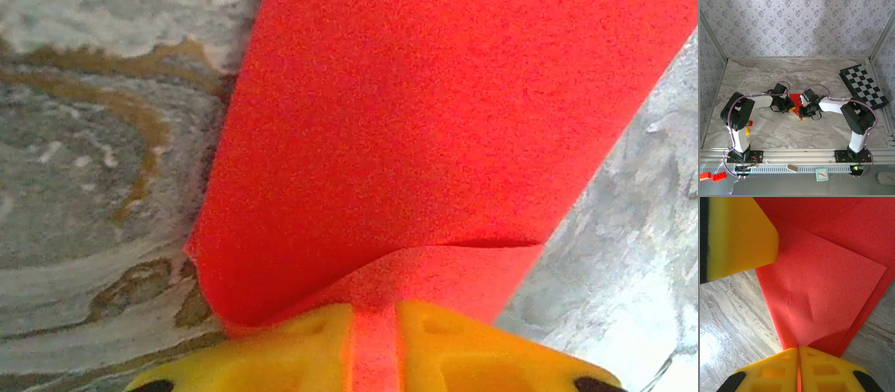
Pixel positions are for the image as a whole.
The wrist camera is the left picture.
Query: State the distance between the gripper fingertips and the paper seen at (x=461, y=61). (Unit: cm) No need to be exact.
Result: I estimate 5 centimeters.
